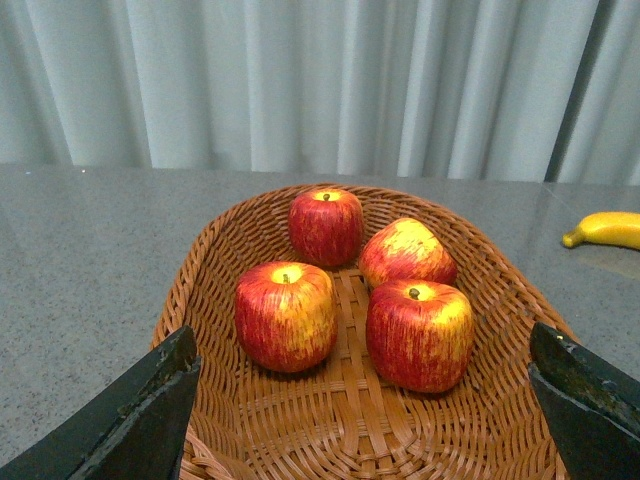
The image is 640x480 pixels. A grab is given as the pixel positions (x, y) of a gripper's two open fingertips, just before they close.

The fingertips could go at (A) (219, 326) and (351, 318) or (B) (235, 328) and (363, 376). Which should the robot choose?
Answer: A

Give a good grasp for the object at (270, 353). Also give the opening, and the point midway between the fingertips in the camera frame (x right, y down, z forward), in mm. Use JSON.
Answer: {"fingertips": [[218, 320], [352, 315]], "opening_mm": 87, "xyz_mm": [-22, 47, 261]}

